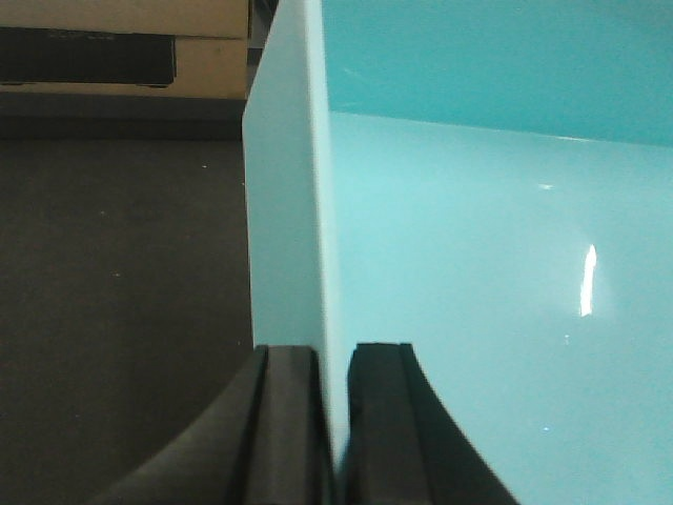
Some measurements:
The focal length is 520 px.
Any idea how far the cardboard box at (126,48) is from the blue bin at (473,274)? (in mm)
about 681 millimetres
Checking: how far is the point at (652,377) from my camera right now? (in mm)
about 245 millimetres
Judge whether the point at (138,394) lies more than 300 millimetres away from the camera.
yes
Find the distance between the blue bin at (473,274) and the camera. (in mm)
about 231 millimetres
